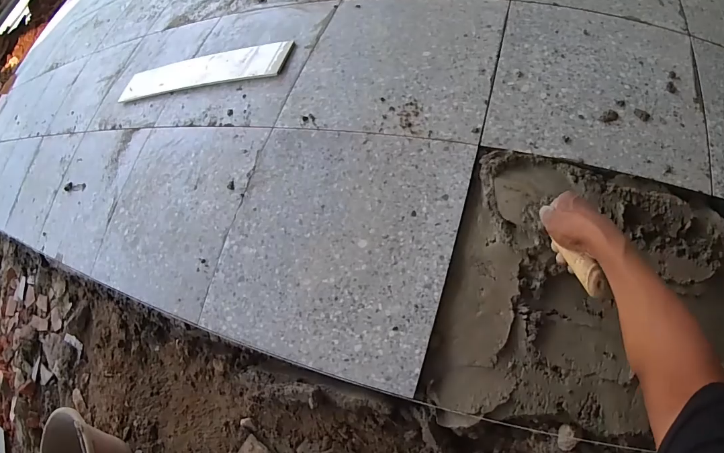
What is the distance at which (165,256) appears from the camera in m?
0.762

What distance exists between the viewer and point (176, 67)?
100.1 centimetres

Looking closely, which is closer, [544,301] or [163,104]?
[544,301]

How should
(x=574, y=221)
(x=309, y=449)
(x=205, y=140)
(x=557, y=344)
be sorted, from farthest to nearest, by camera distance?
(x=205, y=140), (x=309, y=449), (x=557, y=344), (x=574, y=221)

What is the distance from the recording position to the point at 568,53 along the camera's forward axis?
2.164ft

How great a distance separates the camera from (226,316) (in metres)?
0.661

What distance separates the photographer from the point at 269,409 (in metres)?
0.649

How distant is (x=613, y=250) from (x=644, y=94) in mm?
431

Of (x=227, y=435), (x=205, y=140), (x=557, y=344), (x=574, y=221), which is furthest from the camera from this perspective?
(x=205, y=140)

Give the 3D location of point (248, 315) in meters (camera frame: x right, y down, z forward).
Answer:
(-0.186, 0.141, 0.645)

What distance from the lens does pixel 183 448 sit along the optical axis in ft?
2.236

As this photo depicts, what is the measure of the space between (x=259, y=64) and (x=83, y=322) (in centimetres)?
79.2

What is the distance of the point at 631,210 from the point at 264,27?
0.926 meters

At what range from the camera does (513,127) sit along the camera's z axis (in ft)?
2.067

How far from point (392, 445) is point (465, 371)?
17.1cm

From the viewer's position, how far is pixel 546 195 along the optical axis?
1.854 ft

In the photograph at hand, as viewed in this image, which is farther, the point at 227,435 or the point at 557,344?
the point at 227,435

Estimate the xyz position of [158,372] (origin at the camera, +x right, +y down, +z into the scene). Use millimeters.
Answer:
(-448, 298, 776)

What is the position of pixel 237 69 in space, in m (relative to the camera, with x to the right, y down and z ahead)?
(-0.293, -0.369, 0.889)

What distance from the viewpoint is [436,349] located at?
0.545 metres

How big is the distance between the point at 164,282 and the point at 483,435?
63.0 cm

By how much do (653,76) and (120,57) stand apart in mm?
1587
